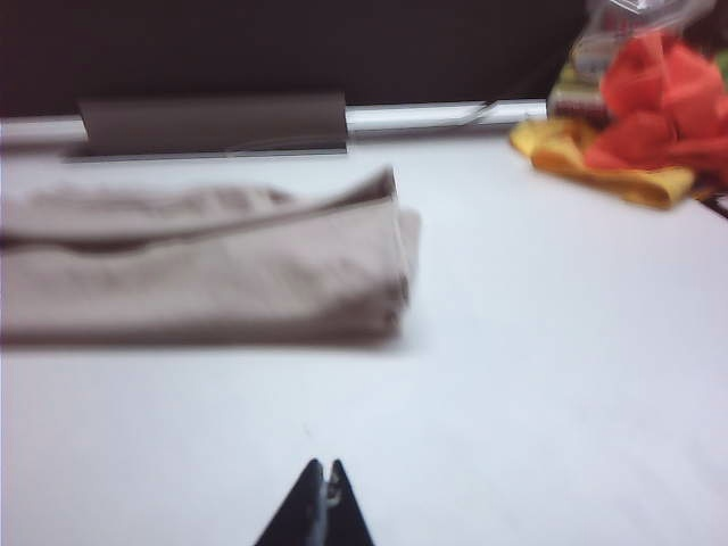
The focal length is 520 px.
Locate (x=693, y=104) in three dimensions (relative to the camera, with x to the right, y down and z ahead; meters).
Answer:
(0.342, -0.177, 0.550)

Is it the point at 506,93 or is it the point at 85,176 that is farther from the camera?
the point at 506,93

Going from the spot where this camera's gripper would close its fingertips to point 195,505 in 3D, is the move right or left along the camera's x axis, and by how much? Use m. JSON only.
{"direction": "left", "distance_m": 0.075}

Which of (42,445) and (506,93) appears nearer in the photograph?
(42,445)

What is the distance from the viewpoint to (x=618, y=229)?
18.95 inches

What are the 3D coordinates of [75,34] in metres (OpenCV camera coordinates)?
(-0.385, -0.309, 0.677)

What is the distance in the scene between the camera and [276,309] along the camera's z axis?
34.7 centimetres

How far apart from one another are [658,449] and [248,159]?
558 mm

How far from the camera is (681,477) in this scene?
0.256 m

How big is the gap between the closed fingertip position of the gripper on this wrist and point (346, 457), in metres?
0.184

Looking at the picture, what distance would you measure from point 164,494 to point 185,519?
2.0cm

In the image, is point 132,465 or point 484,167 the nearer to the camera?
point 132,465

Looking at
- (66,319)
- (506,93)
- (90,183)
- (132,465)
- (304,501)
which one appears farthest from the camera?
(506,93)

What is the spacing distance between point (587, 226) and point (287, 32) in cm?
46.7

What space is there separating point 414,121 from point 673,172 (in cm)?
37.3

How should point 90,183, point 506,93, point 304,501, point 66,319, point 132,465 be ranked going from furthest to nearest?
point 506,93, point 90,183, point 66,319, point 132,465, point 304,501

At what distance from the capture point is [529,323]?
36.3 cm

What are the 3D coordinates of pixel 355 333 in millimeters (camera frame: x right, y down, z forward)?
(-10, 43, 357)

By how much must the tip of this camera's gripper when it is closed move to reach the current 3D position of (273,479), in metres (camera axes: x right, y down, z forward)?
(-0.040, 0.067, 0.164)

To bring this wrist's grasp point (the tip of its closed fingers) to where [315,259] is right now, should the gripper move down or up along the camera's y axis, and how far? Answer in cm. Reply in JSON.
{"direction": "up", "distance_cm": 4.5}

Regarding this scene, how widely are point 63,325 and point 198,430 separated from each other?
0.456ft

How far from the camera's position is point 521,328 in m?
0.359

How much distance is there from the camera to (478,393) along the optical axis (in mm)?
307

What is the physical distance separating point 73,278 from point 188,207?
15.8cm

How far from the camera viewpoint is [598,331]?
354 mm

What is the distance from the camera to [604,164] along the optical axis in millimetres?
581

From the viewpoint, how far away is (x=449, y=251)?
45.2 centimetres
